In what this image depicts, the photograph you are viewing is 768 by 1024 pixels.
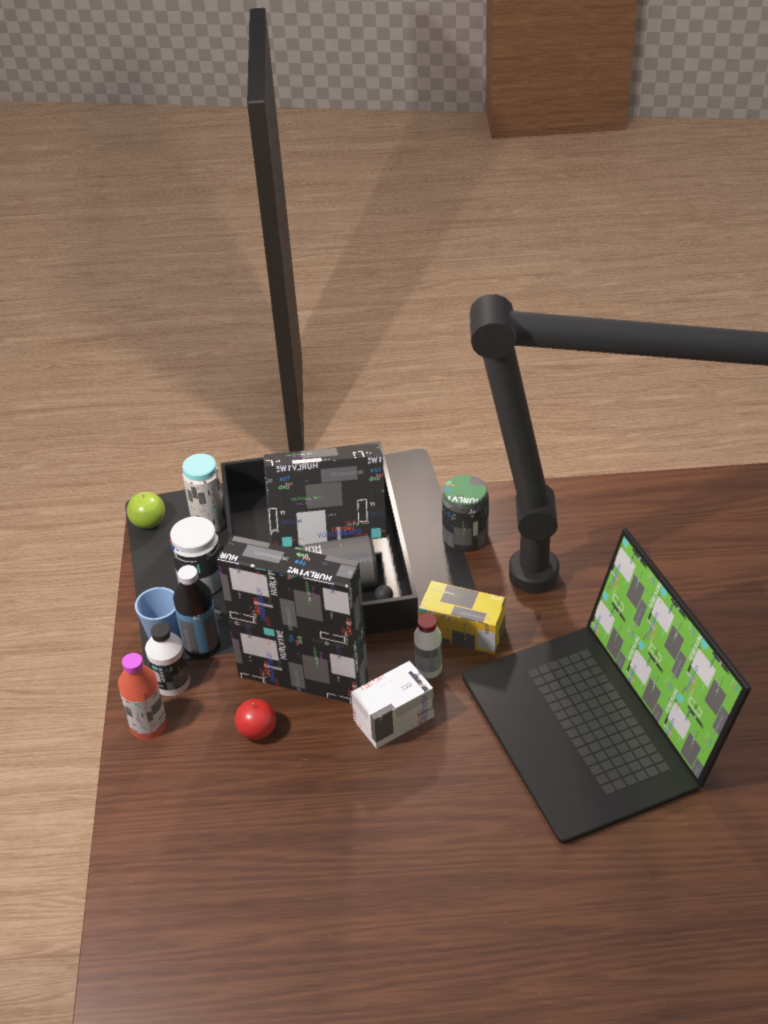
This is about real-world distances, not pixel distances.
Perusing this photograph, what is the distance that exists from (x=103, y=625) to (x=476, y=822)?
1.568 metres

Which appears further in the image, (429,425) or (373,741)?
(429,425)

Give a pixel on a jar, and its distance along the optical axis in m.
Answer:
[204, 489], 2.507 m

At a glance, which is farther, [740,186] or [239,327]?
[740,186]

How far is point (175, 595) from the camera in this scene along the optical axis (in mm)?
2302

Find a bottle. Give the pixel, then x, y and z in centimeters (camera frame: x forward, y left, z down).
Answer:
[196,615], at (230.3, 30.4, 16.8)

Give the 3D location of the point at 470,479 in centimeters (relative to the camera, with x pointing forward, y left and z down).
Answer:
(249.3, -15.2, -5.7)

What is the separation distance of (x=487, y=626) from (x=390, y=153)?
303.5cm

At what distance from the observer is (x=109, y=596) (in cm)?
351.9

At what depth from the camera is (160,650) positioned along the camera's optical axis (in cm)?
225.9

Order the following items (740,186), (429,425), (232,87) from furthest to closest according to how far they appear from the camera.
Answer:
(232,87), (740,186), (429,425)

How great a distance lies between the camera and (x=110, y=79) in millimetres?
5261

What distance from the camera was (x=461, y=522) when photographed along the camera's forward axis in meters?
2.477

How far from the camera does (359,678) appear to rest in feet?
7.452

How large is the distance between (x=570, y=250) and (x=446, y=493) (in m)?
2.241

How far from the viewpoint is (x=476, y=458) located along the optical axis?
12.547 feet

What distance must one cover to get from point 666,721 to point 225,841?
27.54 inches

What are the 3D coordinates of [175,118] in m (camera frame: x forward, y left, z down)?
(5.225, 0.768, -1.449)

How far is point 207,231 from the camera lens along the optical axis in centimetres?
467.6
